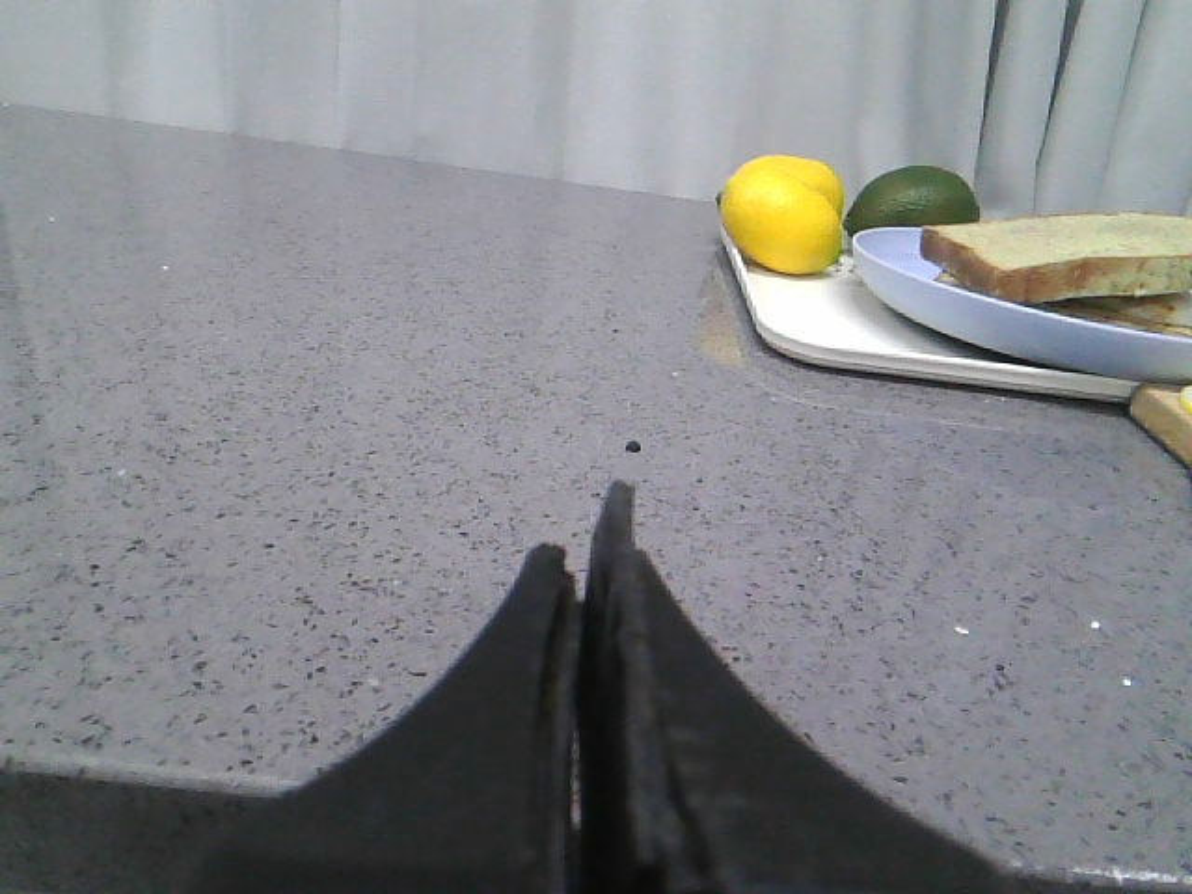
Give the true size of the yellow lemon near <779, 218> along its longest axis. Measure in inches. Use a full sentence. In the real world, the longest dimension of the yellow lemon near <779, 218> is about 3.2 in.
